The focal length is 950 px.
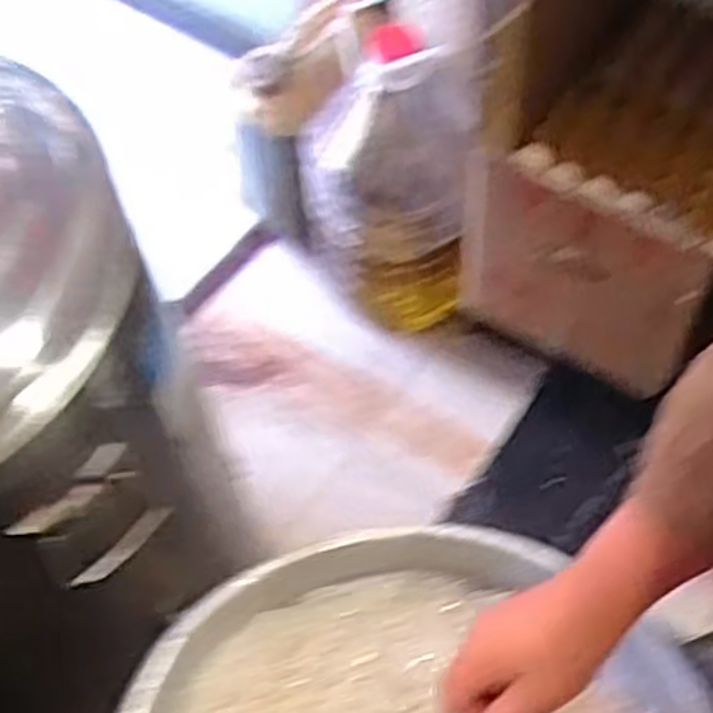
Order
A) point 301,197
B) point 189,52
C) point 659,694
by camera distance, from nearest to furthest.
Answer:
point 659,694
point 301,197
point 189,52

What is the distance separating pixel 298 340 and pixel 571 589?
1.183m

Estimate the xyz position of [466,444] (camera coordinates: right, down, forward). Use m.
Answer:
(0.179, 0.146, 1.540)

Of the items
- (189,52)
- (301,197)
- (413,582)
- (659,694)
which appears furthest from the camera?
(189,52)

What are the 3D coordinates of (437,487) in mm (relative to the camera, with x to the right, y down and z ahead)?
(130, 211, 1513)

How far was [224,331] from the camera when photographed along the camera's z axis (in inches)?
68.17

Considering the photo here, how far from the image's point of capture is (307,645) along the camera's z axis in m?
0.767

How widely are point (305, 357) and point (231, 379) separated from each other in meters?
0.137

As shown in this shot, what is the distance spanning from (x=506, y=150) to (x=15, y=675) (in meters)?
0.869

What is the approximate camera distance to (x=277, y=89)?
5.119 ft

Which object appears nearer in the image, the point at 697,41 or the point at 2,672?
the point at 2,672

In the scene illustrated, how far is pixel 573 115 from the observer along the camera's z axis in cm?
137.8

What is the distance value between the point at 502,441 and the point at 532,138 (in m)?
0.484

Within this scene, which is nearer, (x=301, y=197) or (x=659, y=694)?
(x=659, y=694)

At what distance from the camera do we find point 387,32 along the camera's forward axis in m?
1.454

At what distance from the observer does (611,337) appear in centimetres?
132.5

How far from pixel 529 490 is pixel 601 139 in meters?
0.544

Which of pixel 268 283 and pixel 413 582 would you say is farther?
pixel 268 283

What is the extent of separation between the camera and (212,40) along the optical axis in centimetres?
205.8

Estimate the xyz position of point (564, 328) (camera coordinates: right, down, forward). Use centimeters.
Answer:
(30.0, -3.8, 136.8)

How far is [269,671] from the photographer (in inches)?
29.71

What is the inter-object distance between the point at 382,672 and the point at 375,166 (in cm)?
88.3

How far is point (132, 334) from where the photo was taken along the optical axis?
771mm
